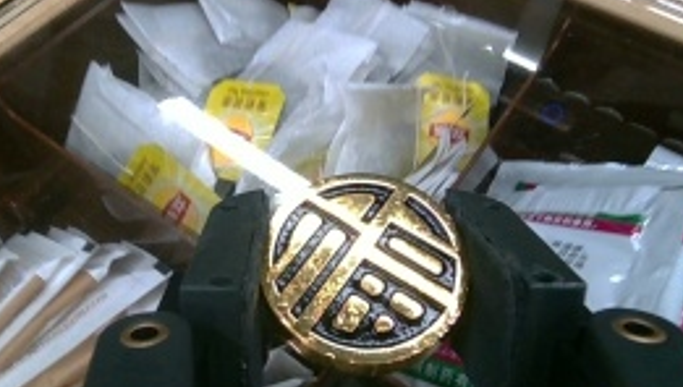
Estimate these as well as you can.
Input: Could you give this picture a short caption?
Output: A gripper holds a round gold and black emblem above a box of assorted sachets.
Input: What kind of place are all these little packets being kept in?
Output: They are kept in a dark, see-through box divided into compartments.
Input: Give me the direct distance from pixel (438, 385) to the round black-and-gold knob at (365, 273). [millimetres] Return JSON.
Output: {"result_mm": 65}
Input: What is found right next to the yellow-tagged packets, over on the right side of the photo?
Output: White packets with a red and green stripe are next to them on the right.
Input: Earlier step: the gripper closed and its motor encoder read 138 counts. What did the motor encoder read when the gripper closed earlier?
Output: The motor encoder read 138 counts.
